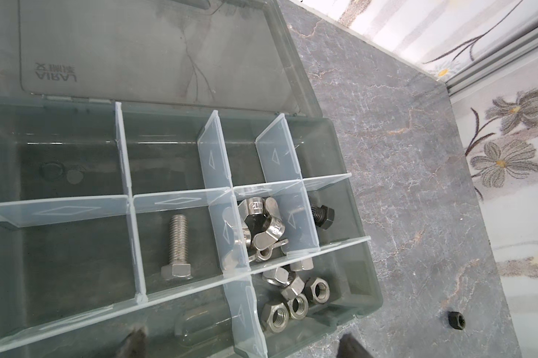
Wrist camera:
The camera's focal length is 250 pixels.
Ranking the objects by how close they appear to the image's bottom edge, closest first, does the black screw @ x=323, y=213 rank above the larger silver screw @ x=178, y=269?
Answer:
no
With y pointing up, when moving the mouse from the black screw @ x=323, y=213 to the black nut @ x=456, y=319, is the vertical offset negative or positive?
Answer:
negative
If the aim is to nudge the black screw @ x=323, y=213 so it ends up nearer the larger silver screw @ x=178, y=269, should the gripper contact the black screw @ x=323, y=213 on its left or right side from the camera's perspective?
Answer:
right
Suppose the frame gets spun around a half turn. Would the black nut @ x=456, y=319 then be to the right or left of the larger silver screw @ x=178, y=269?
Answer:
left
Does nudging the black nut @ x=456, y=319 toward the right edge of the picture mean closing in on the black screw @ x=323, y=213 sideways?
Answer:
no
